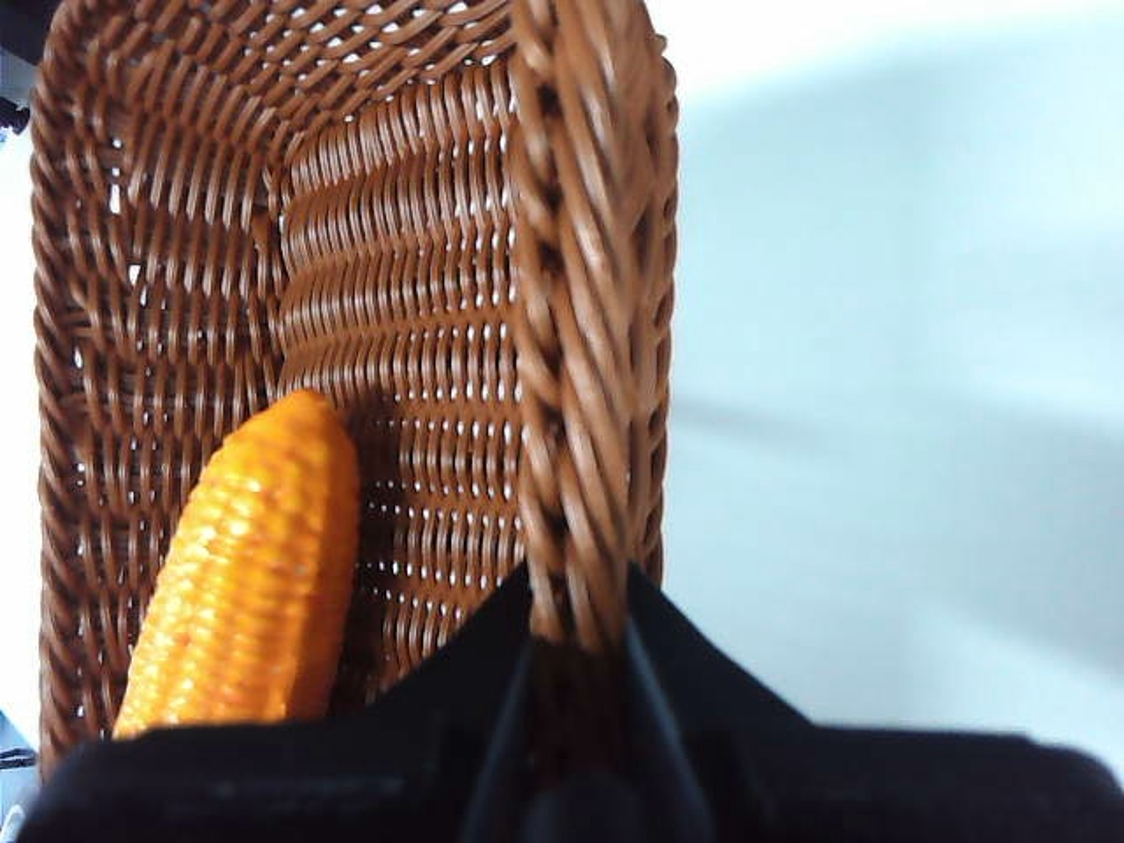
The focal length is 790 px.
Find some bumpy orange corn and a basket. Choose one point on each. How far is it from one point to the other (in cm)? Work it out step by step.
Bumpy orange corn: pixel (248, 569), depth ~ 16.8 cm
Basket: pixel (424, 299), depth ~ 19.8 cm
Gap in the image plane ~ 6.9 cm
Depth gap = 19.8 - 16.8 = 3.0 cm
Total distance = sqrt(gap in the image plane**2 + depth gap**2) = sqrt(6.9**2 + 3.0**2) = 7.5 cm
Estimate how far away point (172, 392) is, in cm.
22.3
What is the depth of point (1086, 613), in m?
0.236
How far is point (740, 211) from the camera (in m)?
0.335
